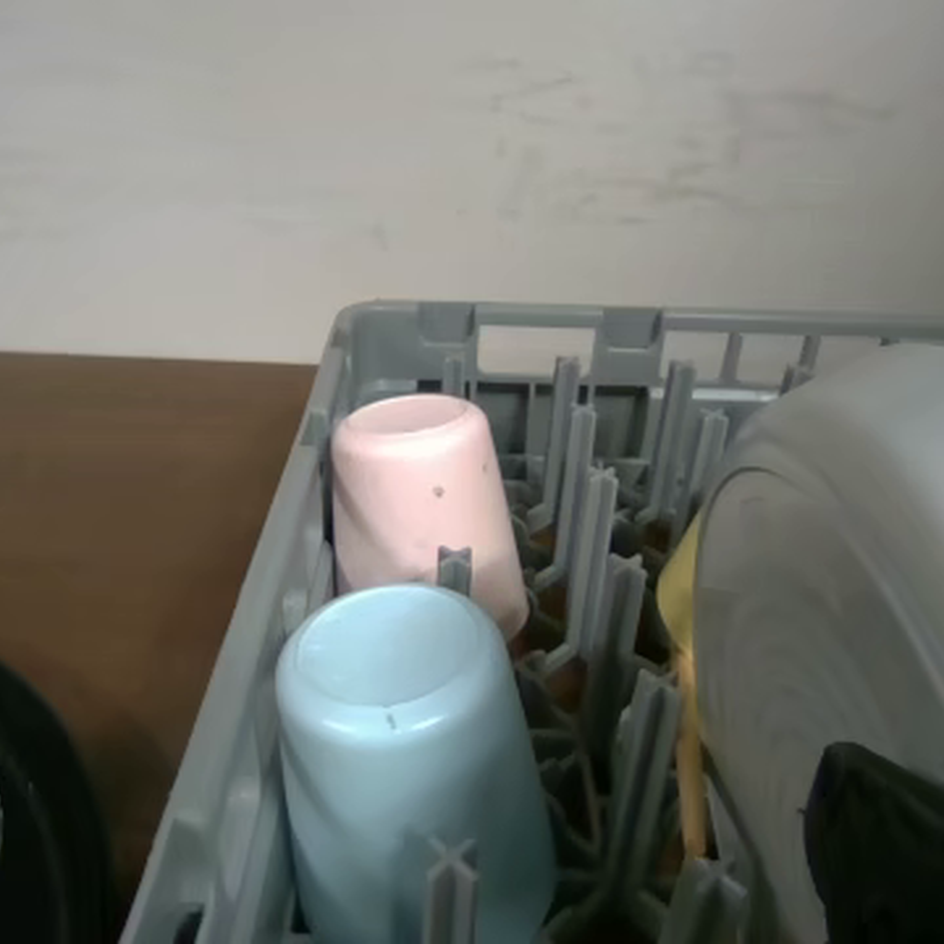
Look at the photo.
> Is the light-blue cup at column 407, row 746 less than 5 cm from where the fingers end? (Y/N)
N.
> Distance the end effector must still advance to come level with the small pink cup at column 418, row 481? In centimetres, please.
Around 19.2 cm.
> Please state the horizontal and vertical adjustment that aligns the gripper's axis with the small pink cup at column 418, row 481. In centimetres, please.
Right by 0.6 cm; down by 5.3 cm.
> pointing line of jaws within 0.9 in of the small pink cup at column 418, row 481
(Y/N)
N.
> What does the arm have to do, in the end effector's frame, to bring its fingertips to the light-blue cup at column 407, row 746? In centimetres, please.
Right by 0.2 cm; down by 6.2 cm; forward by 7.3 cm.
